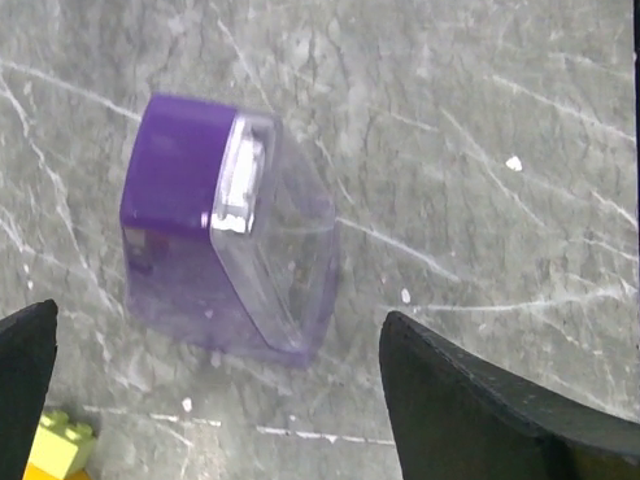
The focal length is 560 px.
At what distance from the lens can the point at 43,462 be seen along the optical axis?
273 mm

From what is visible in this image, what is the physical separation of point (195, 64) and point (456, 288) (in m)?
0.216

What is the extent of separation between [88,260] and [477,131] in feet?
0.829

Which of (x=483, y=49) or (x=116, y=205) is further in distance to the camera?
(x=483, y=49)

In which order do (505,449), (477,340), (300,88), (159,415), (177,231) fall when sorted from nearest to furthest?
1. (505,449)
2. (177,231)
3. (159,415)
4. (477,340)
5. (300,88)

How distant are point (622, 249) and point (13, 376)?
34.4 cm

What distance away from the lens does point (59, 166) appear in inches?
13.37

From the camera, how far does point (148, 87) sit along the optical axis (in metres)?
0.355

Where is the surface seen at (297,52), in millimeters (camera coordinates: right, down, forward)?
(-15, -122, 368)

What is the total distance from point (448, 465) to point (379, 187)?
0.849ft

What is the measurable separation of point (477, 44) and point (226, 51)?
0.161 metres

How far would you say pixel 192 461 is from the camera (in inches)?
12.18

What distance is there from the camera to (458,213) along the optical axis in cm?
35.3

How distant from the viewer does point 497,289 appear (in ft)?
1.130

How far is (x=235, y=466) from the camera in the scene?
0.311m

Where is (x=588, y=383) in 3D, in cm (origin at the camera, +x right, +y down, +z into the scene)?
(15.0, 8.1, 33.7)

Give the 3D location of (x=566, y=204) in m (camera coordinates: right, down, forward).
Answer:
(0.146, -0.021, 0.359)

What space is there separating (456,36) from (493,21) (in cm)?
2.7

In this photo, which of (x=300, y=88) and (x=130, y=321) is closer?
(x=130, y=321)

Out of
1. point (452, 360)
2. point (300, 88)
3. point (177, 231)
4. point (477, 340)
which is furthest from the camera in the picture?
point (300, 88)

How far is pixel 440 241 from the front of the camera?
34.8 centimetres

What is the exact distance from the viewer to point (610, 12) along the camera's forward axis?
38.9 centimetres
